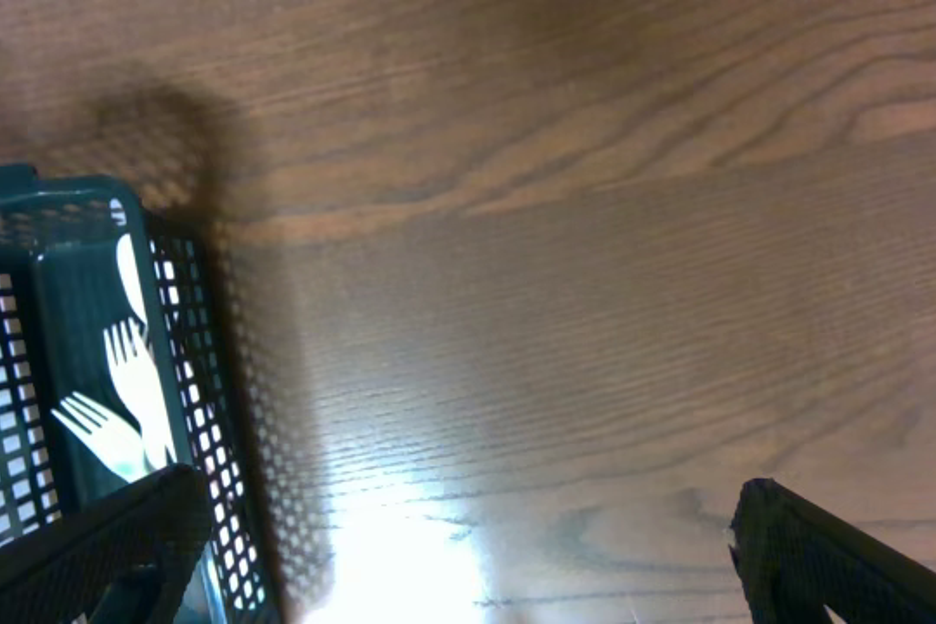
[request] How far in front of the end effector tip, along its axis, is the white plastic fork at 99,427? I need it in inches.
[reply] About 7.3 in, forward only.
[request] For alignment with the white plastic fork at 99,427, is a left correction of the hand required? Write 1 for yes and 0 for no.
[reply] 1
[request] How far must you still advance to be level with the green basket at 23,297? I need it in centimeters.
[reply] Roughly 21.2 cm ahead of the tips.
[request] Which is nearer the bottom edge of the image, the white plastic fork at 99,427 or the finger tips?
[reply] The finger tips are nearer the bottom of the image than the white plastic fork at 99,427.
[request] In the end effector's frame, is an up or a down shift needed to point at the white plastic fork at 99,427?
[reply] It's down in the gripper's frame.
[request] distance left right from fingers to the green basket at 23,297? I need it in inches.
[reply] About 9.8 in to the left, I think.
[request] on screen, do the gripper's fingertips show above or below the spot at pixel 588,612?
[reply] In the camera image, the gripper's fingertips are above the spot at pixel 588,612.
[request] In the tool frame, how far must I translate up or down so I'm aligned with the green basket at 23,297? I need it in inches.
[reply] Move 2.0 in down.
